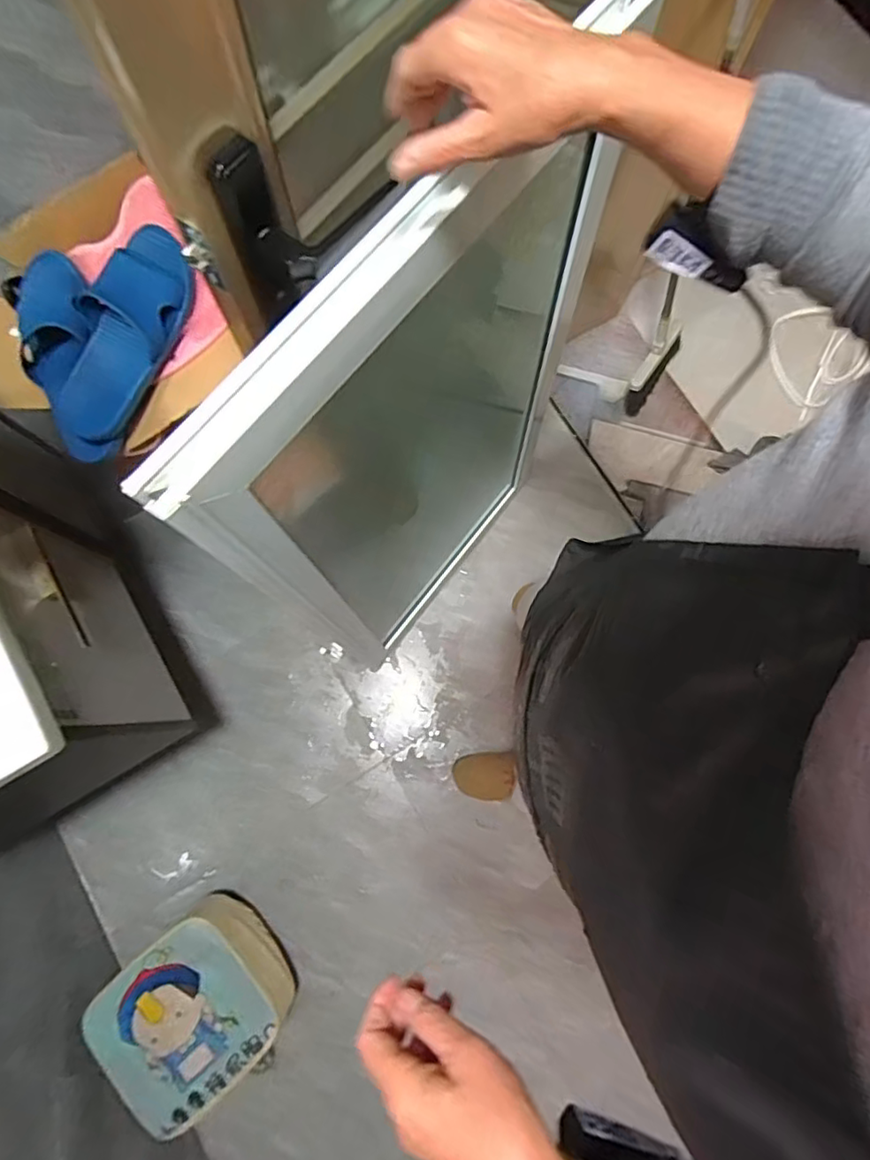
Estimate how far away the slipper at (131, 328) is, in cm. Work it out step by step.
Edge pixels: (172, 236), (62, 438)
True size across the view ≈ 28.5 cm
Apparent size = √((172 − 62)² + (438 − 236)²) = 230 px
Focal length ≈ 590 px
Depth = focal length × true size / apparent size = 590 × 28.5 / 230 = 73.1 cm
